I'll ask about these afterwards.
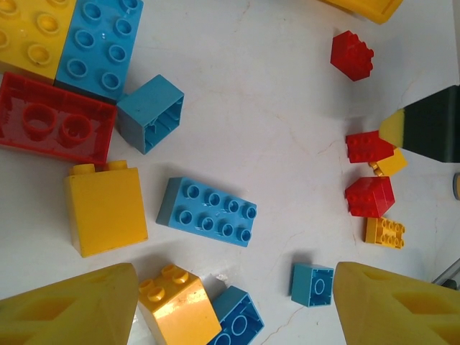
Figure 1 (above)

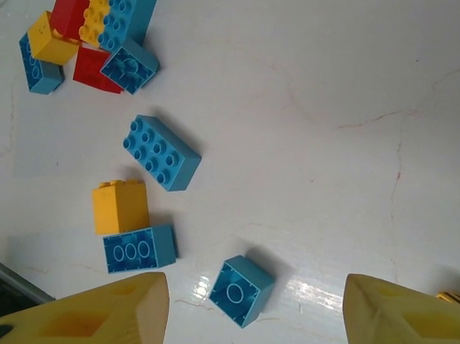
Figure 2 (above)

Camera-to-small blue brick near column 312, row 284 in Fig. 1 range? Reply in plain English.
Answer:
Around 23.9 centimeters.
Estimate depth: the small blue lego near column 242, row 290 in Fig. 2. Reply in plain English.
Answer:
About 22.2 centimeters from the camera.
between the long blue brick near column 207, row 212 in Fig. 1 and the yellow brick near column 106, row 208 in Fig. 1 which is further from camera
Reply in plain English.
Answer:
The long blue brick, by depth.
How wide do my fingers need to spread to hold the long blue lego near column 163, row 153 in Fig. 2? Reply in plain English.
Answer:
Somewhere near 3.6 centimeters.
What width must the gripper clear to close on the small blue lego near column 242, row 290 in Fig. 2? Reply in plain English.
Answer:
It measures about 3.6 centimeters.
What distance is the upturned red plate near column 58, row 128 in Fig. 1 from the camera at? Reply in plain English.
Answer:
13.7 centimeters from the camera.
